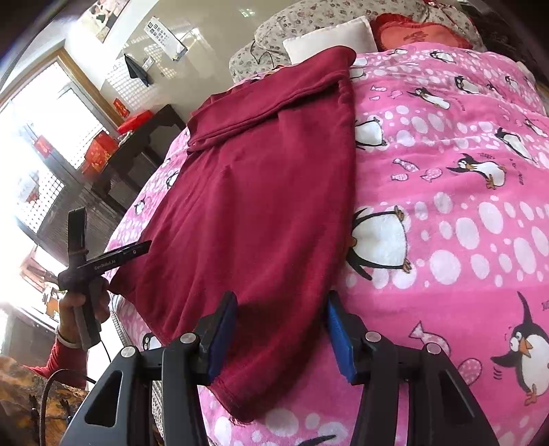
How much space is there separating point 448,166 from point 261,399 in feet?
0.684

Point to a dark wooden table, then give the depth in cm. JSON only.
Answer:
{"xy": [136, 152], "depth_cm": 136.0}

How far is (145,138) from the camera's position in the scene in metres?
1.413

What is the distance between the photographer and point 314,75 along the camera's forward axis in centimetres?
23.4

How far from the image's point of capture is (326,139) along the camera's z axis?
19.3 cm

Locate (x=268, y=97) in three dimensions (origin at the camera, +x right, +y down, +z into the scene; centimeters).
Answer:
(-1.4, -24.8, 29.8)

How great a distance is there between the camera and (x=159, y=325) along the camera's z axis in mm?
179

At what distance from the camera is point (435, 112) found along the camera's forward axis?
143mm

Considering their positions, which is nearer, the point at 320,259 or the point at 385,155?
the point at 320,259

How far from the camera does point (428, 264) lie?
0.313 ft

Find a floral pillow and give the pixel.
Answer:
(274, 38)

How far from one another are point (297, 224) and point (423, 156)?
127 millimetres

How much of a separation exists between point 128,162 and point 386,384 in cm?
188.3

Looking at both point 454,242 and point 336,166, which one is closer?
point 454,242

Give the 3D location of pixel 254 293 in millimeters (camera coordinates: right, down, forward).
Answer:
(-14, 32, 132)

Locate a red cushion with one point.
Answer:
(411, 34)

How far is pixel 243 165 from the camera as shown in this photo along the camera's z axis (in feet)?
0.827

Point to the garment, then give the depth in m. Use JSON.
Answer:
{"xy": [261, 198], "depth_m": 0.199}

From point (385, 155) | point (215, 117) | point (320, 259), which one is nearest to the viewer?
point (320, 259)

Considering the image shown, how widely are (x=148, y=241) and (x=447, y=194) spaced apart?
0.366 meters

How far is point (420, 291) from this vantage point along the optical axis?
0.092 meters
